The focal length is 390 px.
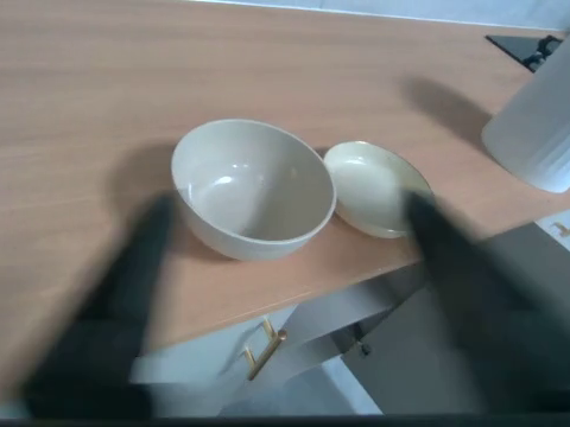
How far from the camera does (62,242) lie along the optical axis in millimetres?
290

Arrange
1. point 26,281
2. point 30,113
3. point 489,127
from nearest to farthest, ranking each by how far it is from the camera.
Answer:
point 26,281 < point 30,113 < point 489,127

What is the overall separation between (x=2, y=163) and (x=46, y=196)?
5.6 cm

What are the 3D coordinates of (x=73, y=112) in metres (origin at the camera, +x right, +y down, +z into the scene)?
(-0.226, -0.108, 0.400)

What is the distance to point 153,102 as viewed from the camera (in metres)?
0.459

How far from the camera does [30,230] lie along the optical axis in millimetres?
288

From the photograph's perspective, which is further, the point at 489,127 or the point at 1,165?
the point at 489,127

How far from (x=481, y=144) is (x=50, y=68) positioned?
2.165 ft

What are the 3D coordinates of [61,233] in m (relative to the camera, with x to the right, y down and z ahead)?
(-0.177, 0.015, 0.295)

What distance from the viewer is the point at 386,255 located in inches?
15.71

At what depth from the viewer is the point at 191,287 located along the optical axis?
11.83 inches

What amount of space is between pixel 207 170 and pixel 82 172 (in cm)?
11.4

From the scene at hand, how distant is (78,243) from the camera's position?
29.4 cm

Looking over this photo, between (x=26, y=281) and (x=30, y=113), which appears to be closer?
(x=26, y=281)

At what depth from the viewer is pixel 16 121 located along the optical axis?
0.364 m

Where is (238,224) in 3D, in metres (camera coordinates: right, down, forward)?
(-0.045, 0.011, 0.365)

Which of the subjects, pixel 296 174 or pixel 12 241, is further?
pixel 296 174

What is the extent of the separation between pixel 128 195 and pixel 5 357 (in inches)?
6.40

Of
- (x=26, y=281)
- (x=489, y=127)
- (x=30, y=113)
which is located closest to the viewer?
(x=26, y=281)

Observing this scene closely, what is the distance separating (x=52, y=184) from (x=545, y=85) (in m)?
0.644

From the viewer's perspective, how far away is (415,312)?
31.65 inches

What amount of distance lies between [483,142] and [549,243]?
20.1 cm

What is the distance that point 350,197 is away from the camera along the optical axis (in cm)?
44.5
